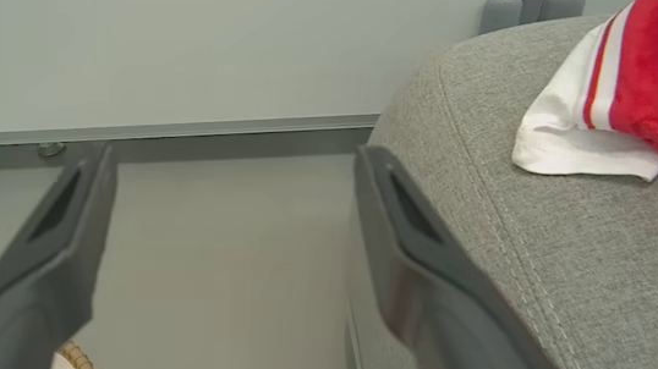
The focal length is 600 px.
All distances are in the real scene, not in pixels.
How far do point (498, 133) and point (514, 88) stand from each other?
0.036m

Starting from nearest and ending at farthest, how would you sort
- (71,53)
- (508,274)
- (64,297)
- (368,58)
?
(64,297) → (508,274) → (71,53) → (368,58)

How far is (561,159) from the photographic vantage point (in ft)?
0.972

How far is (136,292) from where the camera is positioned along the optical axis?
24.92 inches

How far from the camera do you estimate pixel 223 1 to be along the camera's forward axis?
61.5cm

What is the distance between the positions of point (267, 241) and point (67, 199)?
60.9 cm

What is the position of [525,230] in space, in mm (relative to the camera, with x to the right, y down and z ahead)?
(84, 19, 286)

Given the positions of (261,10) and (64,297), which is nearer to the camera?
(64,297)

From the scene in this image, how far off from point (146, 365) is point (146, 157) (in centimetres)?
30.5

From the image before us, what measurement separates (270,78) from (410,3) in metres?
0.174

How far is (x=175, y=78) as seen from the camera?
67.2 cm

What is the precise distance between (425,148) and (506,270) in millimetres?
98

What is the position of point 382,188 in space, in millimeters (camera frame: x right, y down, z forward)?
(8, 1, 101)

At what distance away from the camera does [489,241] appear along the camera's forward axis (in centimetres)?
29.4

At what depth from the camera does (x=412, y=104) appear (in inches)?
15.29

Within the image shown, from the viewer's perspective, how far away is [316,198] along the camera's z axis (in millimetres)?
747

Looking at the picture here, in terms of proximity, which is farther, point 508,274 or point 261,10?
point 261,10

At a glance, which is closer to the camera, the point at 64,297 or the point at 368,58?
the point at 64,297

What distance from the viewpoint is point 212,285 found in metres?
0.647

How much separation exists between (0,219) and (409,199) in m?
0.722

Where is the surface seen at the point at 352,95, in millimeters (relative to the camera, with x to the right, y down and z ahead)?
(28, -106, 726)

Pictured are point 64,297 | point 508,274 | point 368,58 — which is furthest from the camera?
point 368,58

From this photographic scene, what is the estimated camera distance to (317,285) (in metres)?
0.658
